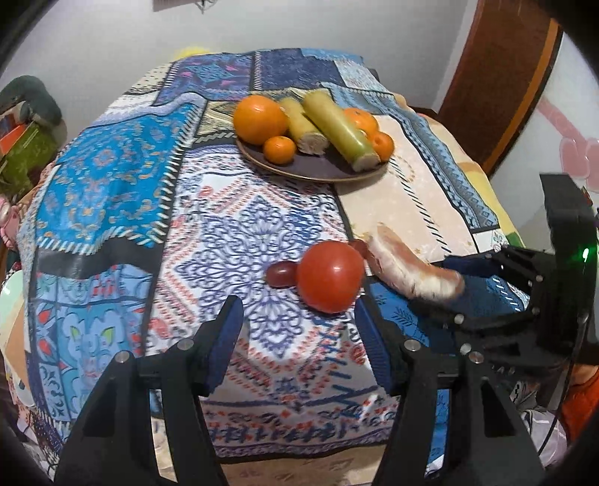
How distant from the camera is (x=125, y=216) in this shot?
6.95 inches

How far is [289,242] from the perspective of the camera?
7.73 inches

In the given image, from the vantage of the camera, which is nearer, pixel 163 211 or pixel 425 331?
pixel 425 331

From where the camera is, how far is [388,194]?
0.803 ft

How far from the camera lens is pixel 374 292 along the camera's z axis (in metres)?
0.17

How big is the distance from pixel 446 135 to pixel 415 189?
9.53 inches

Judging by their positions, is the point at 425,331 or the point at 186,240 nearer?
the point at 425,331

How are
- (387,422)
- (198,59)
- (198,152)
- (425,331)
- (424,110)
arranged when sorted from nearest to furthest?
(387,422) → (425,331) → (198,152) → (198,59) → (424,110)

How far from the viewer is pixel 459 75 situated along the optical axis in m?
1.26

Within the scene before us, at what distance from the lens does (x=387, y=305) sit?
0.552ft

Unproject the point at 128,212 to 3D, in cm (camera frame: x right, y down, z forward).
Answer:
(-17.1, -2.8, 18.2)

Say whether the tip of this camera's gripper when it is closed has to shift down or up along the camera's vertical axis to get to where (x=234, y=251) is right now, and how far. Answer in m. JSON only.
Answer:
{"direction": "up", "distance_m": 0.026}

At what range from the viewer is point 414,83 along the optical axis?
146.9 cm

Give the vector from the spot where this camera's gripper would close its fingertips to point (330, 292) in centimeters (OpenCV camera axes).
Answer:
(1.9, -0.3, 1.1)

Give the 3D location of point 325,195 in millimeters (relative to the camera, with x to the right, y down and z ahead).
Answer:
(25, -46, 231)

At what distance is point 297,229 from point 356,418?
0.16 metres

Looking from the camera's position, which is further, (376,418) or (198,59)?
(198,59)

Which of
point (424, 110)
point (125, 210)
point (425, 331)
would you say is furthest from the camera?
point (424, 110)

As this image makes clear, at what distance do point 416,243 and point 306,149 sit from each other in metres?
0.16

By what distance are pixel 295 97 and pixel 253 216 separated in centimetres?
29.9

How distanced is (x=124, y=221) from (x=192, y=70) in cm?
39.7

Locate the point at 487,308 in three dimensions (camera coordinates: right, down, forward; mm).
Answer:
(195, 71, 174)

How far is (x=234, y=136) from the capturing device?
269 mm

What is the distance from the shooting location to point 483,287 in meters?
0.19

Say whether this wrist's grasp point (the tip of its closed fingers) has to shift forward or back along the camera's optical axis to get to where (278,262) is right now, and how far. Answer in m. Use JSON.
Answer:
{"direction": "forward", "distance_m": 0.055}

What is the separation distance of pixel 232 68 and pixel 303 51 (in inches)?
8.47

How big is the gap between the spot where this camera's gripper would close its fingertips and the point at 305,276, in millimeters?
21
